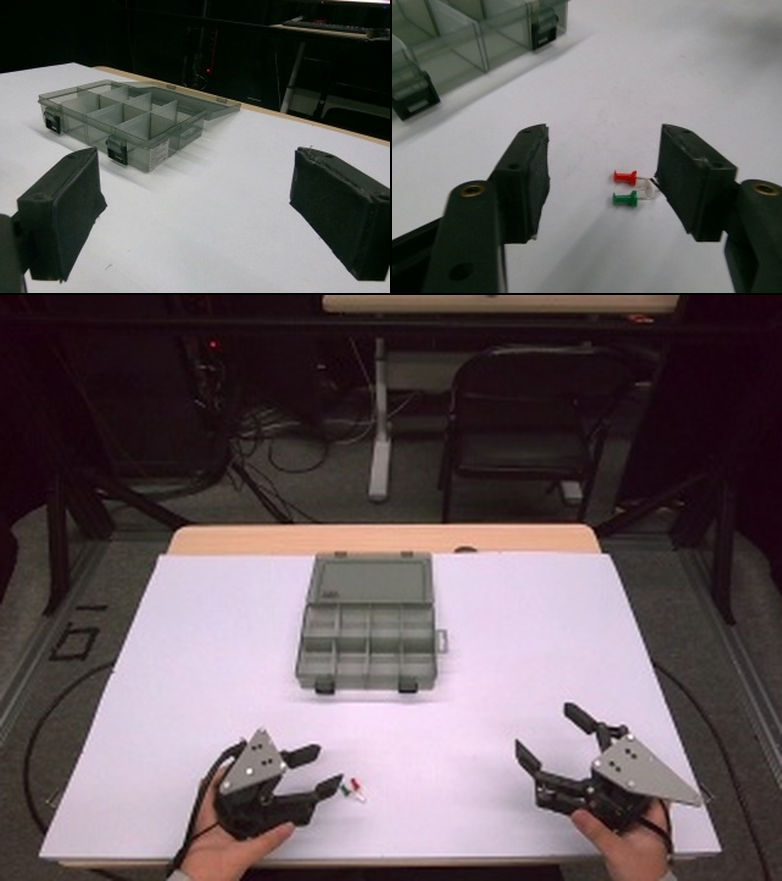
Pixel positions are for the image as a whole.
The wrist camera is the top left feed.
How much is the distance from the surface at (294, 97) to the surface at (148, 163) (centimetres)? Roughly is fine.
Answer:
About 141 cm.
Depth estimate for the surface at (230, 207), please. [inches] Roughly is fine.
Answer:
About 10 in.
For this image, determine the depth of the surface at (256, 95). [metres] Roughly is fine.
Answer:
About 1.80 m.
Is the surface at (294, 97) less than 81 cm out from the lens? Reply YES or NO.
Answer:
NO.
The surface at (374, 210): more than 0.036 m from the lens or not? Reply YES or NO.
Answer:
YES.
